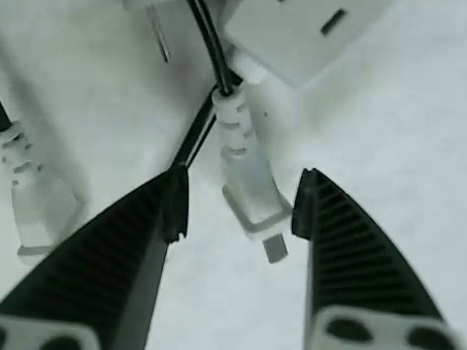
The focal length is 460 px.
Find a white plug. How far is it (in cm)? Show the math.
Pixel: (262, 210)
Opposite edges: (225, 185), (269, 166)
Size in pixels = √((269 - 225)² + (185 - 166)²) = 48 px
Actual size ≈ 1.5 cm
Depth = focal length × actual size / size in pixels = 460 × 1.5 / 48 = 14.4 cm
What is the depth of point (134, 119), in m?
0.15
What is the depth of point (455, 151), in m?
0.15
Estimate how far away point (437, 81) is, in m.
0.14
